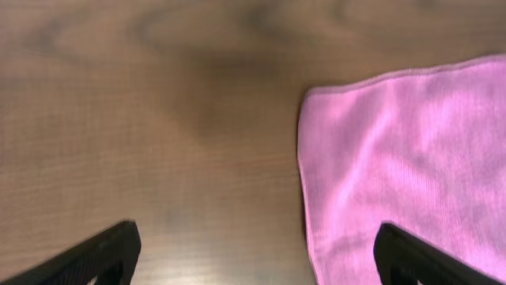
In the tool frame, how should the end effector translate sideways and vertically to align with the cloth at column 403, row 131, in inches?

Right: 6.0in / down: 1.2in

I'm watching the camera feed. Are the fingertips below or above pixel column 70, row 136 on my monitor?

Below

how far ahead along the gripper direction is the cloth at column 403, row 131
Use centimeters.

~16.8cm

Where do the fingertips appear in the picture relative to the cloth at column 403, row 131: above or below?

Below

